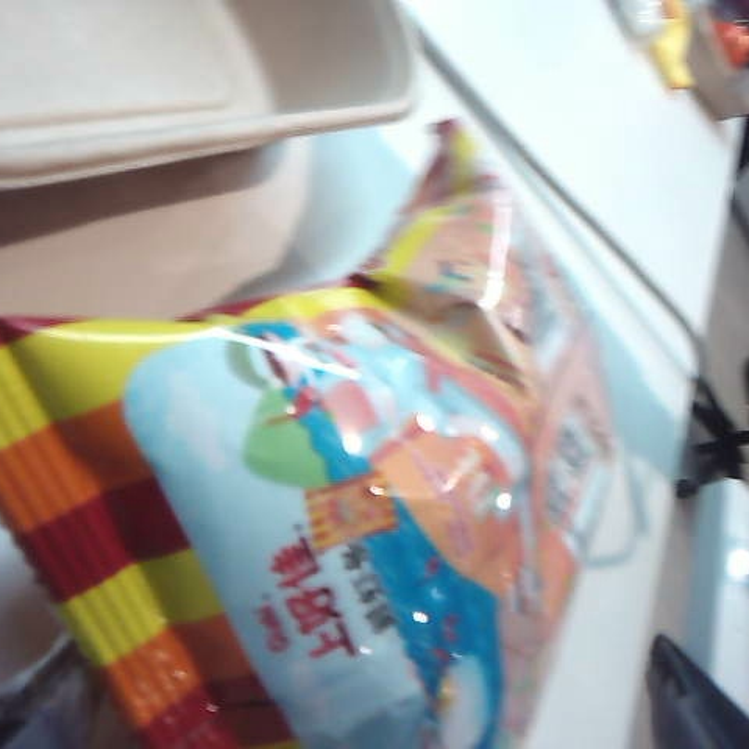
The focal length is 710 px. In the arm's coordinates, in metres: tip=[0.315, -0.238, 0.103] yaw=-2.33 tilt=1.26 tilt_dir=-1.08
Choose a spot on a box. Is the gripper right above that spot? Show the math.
Box: at (158, 77)
Spot straight below the gripper: (313, 674)
Gap right in the image ≈ -0.041 m
Gap up in the image ≈ 0.157 m
Image right, in the arm's axes = (cos(yaw), sin(yaw)) = (cos(-2.33), sin(-2.33)) = (-0.688, -0.725)
Image up, in the arm's axes = (-sin(yaw), cos(yaw)) = (0.725, -0.688)
Move = gap right × image right + gap up × image up = -0.041 × (-0.688, -0.725) + 0.157 × (0.725, -0.688) = (0.142, -0.078) m
Goal = tip + move = (0.315, -0.238) + (0.142, -0.078) = (0.457, -0.316) m
Length of the move = √(0.142² + (-0.078)²) = 0.162 m
Lined up (within 0.02 m)? 0.162 ≥ 0.02, so no
